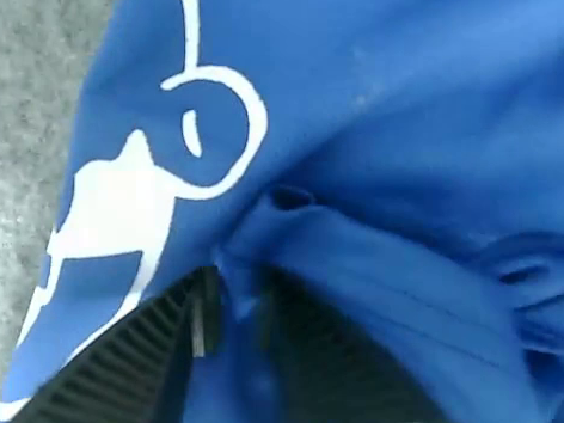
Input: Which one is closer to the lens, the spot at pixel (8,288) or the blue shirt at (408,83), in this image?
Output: The blue shirt at (408,83), by the look of it.
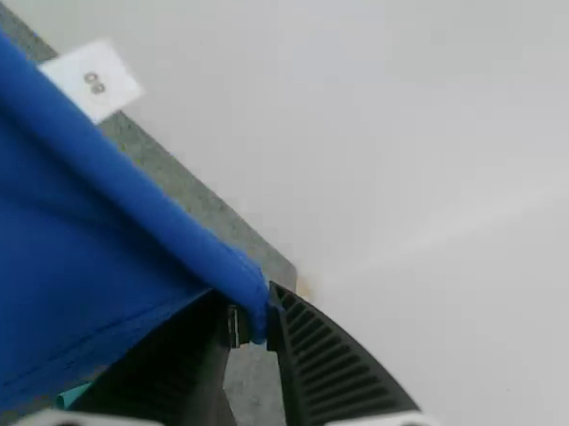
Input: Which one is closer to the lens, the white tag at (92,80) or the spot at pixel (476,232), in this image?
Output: The white tag at (92,80), by the look of it.
